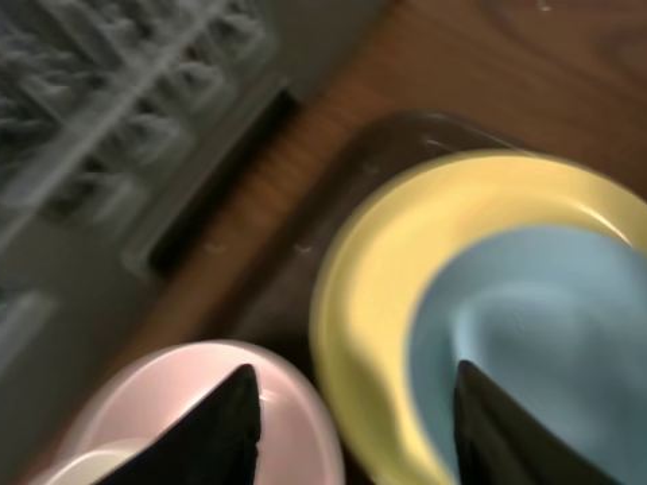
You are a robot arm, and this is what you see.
Query: Should the end effector go left or right so it's aligned with the round yellow plate near <473, 194>?
Result: right
Query: left or right of the jaws: the blue bowl near <554, 307>
Result: right
Query: The brown tray near <263, 315> sideways from the fingers: how far? (Unit: centimetres)
Result: left: 4.9 cm
Query: how much further does the gripper need to advance to be level with the brown tray near <263, 315>
(Unit: centimetres)
Result: ~13.8 cm
Query: How far past the fingertips, in the pointing direction, is the round yellow plate near <473, 194>? (Unit: centimetres)
Result: ~16.5 cm
Query: Depth estimate for the blue bowl near <554, 307>, please. (Unit: centimetres)
Result: ~22.0 cm
